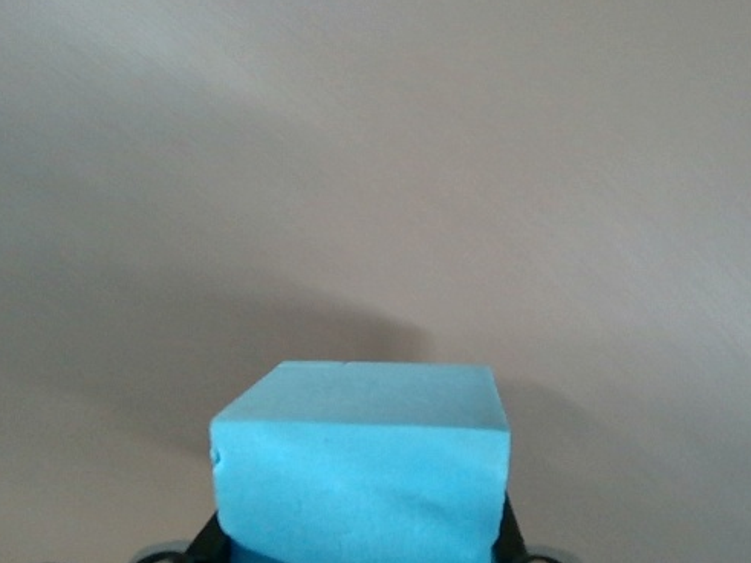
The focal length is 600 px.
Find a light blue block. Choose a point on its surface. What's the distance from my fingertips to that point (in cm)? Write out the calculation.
Where the fingertips would meet: pixel (369, 530), depth ~ 16.4 cm
Light blue block: pixel (360, 475), depth ~ 11.6 cm
Forward = object depth - fingertip depth = 11.6 - 16.4 = -4.8 cm
Right of the fingertips ~ 0.1 cm
Down from the fingertips ~ -2.9 cm
Total distance = sqrt(forward**2 + right**2 + down**2) = sqrt((-4.8)**2 + 0.1**2 + (-2.9)**2) = 5.6 cm
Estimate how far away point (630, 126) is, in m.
0.203
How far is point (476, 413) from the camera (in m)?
0.123
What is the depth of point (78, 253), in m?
0.211
